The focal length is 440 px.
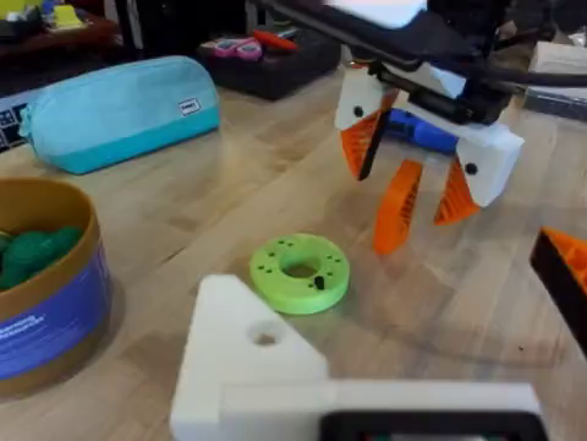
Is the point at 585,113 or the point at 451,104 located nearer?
the point at 451,104

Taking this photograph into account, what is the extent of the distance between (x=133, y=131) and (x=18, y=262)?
0.26 meters

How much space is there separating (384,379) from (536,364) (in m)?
0.12

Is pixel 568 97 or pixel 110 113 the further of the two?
pixel 568 97

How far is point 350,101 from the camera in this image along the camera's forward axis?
373 mm

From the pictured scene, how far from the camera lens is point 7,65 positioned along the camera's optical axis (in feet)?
5.14

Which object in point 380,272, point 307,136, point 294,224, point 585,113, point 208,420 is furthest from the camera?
point 585,113

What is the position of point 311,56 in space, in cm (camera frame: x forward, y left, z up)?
(79.4, -3.2, 29.0)

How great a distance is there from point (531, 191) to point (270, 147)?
1.118 ft

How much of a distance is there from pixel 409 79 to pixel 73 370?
12.65 inches

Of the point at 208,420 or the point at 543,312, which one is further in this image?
the point at 543,312

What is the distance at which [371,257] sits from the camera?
42.9 centimetres

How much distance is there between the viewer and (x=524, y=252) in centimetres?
43.7

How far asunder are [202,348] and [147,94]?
524 millimetres

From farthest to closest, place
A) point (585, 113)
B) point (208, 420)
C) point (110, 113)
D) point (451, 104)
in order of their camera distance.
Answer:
point (585, 113), point (110, 113), point (451, 104), point (208, 420)

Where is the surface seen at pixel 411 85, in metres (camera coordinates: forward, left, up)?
(0.327, -0.088, 0.101)

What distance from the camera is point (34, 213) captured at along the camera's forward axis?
1.229 ft

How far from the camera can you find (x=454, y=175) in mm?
357

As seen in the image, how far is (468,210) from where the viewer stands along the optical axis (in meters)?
0.35

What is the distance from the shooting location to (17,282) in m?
0.34

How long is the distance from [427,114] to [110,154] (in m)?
0.39

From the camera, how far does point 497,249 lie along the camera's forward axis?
1.445 feet

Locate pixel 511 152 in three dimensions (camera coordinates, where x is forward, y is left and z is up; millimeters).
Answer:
(313, -159, 49)
